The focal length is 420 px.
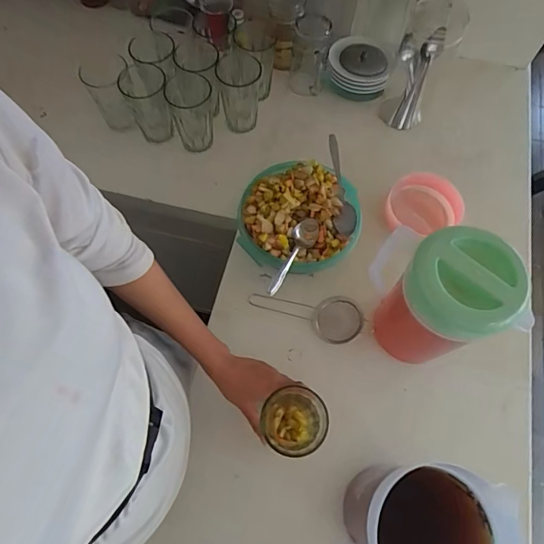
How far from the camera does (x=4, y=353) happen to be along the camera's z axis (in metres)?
0.212

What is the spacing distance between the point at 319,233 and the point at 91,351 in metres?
0.463

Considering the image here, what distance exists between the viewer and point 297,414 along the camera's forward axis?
0.593 m

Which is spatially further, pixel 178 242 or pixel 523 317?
pixel 178 242

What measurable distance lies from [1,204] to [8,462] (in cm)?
13.5

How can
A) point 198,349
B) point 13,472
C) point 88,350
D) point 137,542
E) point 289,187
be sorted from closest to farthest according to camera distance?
point 13,472
point 88,350
point 137,542
point 198,349
point 289,187

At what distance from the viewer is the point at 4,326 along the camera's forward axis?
8.37 inches

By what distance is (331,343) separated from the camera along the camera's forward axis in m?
0.635

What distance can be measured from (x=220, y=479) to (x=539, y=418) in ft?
4.140

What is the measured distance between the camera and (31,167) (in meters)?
0.253

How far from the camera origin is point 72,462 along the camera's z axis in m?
0.252

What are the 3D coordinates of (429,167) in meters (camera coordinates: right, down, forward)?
(0.309, -0.205, 0.818)

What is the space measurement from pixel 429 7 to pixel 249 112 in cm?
35.0

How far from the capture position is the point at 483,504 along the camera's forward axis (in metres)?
0.419

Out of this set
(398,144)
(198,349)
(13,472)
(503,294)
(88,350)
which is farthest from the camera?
(398,144)

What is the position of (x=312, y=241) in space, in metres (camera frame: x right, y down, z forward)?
(0.066, -0.049, 0.669)

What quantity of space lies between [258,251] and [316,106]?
37.4cm

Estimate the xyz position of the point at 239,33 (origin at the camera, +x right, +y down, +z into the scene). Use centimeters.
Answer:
(-6.0, -44.2, 77.0)

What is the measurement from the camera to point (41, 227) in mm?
240

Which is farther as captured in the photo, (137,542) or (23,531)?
(137,542)

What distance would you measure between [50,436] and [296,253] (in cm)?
44.1

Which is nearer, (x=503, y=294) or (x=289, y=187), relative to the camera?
(x=503, y=294)

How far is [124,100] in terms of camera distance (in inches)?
27.76
